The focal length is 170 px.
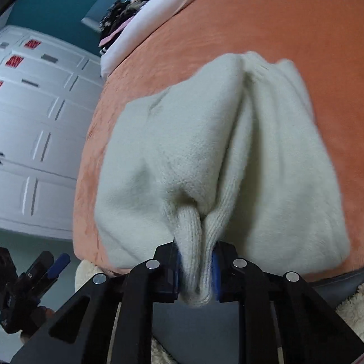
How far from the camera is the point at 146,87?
1.236 feet

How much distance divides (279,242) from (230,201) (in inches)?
1.95

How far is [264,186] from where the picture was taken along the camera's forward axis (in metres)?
0.116

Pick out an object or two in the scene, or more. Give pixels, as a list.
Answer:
- cream knitted garment (193,146)
- orange plush bed cover (346,84)

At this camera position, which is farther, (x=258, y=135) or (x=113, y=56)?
(x=113, y=56)

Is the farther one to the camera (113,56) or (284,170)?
(113,56)

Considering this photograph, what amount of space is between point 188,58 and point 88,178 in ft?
1.440

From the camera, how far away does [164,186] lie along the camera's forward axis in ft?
0.318

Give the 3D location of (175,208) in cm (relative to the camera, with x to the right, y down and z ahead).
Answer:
(-0.4, 1.5, 10.0)

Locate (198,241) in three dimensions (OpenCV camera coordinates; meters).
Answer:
(0.009, 0.032, 0.089)

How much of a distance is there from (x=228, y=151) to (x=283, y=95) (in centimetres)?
8.9

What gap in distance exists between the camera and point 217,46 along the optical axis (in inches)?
9.21

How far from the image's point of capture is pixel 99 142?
50.2 cm

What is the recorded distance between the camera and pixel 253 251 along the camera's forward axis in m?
0.110

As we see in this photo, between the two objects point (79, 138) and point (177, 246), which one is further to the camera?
point (79, 138)

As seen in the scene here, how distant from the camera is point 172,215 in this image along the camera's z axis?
0.324 feet

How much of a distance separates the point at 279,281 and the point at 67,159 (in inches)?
58.29

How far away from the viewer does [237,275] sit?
69mm
